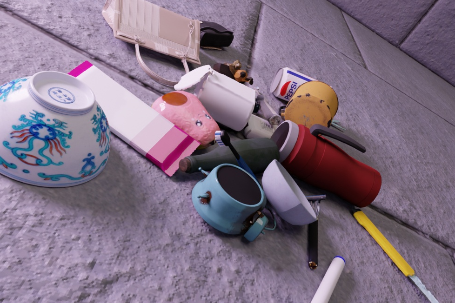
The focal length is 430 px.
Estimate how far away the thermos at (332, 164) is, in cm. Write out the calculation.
Edge pixels: (273, 133), (379, 190)
True size across the line of sight ≈ 20.9 cm
Apparent size = √((379 − 273)² + (190 − 133)²) = 120 px
Distance from the camera = focal length × true size / apparent size = 430 × 20.9 / 120 = 74.9 cm
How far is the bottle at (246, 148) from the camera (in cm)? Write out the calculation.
Edge pixels: (182, 159), (278, 159)
True size across the line of sight ≈ 14.0 cm
Apparent size = 278 − 182 = 96 px
Distance from the camera = focal length × true size / apparent size = 430 × 14.0 / 96 = 62.7 cm
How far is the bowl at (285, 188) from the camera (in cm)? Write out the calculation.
Edge pixels: (268, 164), (311, 223)
True size across the line of sight ≈ 10.5 cm
Apparent size = √((311 − 268)² + (223 − 164)²) = 73 px
Distance from the camera = focal length × true size / apparent size = 430 × 10.5 / 73 = 61.8 cm
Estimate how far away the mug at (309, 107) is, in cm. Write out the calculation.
Edge pixels: (281, 110), (337, 110)
True size across the line of sight ≈ 11.7 cm
Apparent size = 337 − 281 = 56 px
Distance from the camera = focal length × true size / apparent size = 430 × 11.7 / 56 = 89.8 cm
